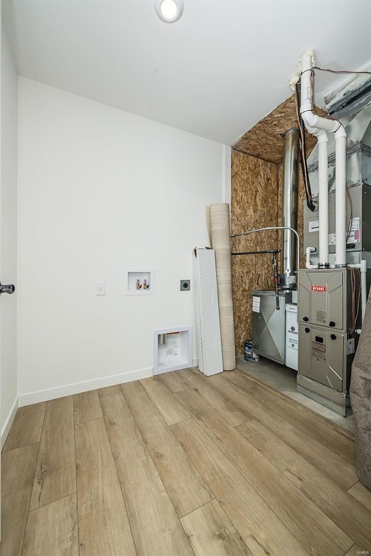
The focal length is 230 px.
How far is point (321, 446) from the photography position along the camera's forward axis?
1433mm

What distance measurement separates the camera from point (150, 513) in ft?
3.43

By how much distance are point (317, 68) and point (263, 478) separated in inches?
113

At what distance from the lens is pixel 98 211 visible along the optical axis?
7.13 feet

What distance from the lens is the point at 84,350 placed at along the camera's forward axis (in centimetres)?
212

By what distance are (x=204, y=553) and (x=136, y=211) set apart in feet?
7.78

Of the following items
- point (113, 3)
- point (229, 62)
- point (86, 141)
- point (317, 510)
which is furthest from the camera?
point (86, 141)

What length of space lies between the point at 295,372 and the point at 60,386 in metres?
2.39

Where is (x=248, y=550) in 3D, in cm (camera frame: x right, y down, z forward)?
(25, 109, 91)

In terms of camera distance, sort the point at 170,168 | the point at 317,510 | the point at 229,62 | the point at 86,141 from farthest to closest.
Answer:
the point at 170,168 → the point at 86,141 → the point at 229,62 → the point at 317,510

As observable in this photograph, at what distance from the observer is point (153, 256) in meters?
2.45

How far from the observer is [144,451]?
55.4 inches

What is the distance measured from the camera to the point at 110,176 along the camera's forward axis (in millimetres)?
2221

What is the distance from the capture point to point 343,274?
5.77 feet

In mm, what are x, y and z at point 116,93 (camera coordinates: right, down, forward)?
(-629, -1690, 2074)

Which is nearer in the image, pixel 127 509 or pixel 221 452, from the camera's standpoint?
pixel 127 509

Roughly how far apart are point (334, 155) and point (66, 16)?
91.8 inches

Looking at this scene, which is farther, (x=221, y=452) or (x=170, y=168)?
(x=170, y=168)

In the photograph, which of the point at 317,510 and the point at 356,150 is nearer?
the point at 317,510

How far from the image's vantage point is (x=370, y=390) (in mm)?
1176

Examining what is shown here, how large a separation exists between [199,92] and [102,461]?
2.93 metres

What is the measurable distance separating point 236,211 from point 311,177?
0.88m

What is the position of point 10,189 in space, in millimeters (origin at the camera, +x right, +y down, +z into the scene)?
(-1305, -664, 1691)
